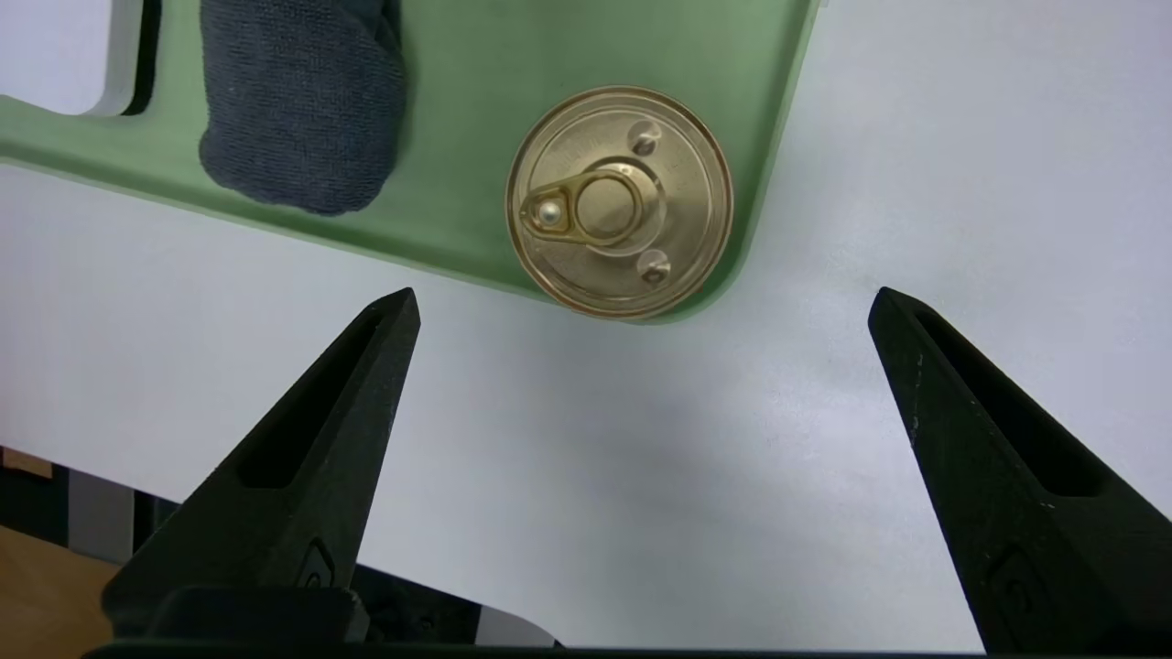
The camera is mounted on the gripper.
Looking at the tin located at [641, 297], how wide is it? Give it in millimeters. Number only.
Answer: 69
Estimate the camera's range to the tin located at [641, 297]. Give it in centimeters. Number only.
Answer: 18.2
